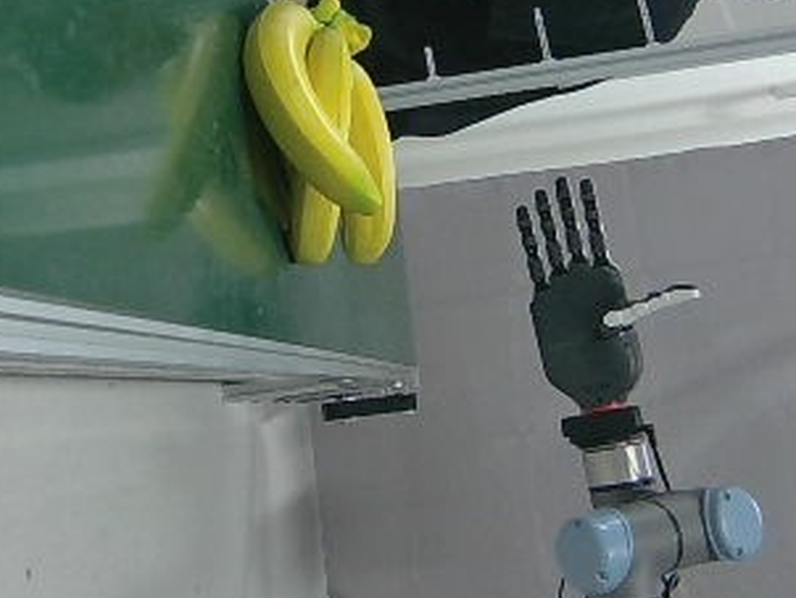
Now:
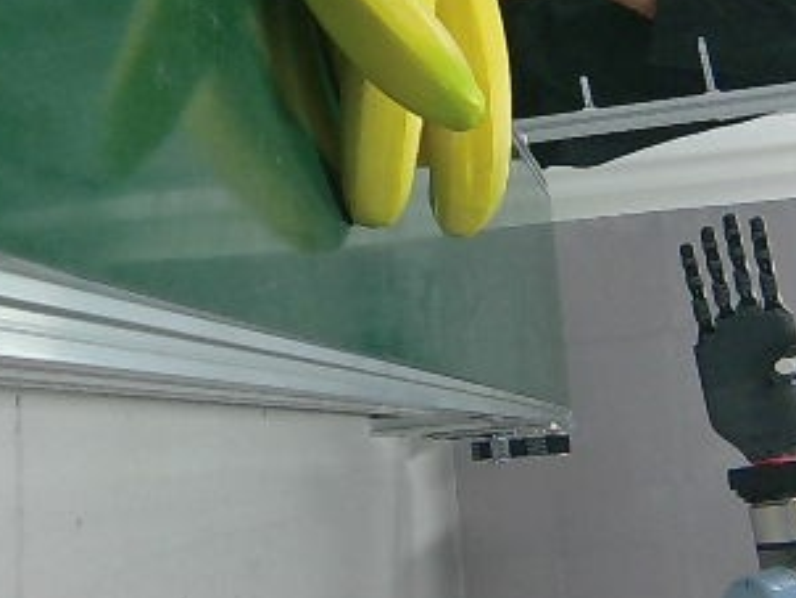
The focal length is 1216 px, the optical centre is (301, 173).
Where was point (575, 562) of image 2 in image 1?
[427, 514]
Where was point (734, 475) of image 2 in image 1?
[566, 424]
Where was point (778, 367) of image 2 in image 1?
[607, 320]
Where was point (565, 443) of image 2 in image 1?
[411, 401]
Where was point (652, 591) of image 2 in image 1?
[499, 537]
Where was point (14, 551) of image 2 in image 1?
out of view
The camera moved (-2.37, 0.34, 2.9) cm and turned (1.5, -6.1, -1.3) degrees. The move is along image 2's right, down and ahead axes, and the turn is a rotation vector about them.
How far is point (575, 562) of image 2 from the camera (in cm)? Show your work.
In image 1: (427, 514)
Lens distortion: small
Without the rotation = (427, 514) rotated by (-1.5, 6.1, 1.3) degrees = (553, 559)
Parallax in x = 553 - 575 = -22 px
Pixels from centre = 553 - 301 = 252 px
Depth = (focal length * move right - pixels from centre * move ahead) / parallax = (1216 * (-2.37) - 252 * 2.9) / (-22) = (-2881.92 - 730.8) / (-22) = -3612.72 / (-22) = 164.2 cm
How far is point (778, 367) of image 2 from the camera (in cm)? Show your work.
In image 1: (607, 320)
Lens distortion: small
Without the rotation = (607, 320) rotated by (-1.5, 6.1, 1.3) degrees = (746, 367)
Parallax in x = 746 - 778 = -32 px
Pixels from centre = 746 - 301 = 445 px
Depth = (focal length * move right - pixels from centre * move ahead) / parallax = (1216 * (-2.37) - 445 * 2.9) / (-32) = (-2881.92 - 1290.5) / (-32) = -4172.42 / (-32) = 130.4 cm
